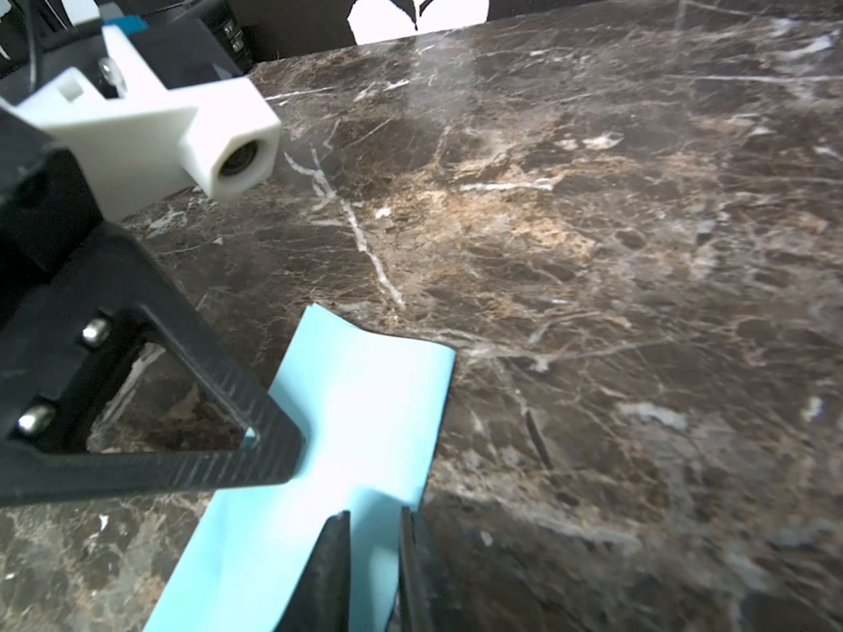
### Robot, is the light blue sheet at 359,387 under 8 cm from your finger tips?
Yes.

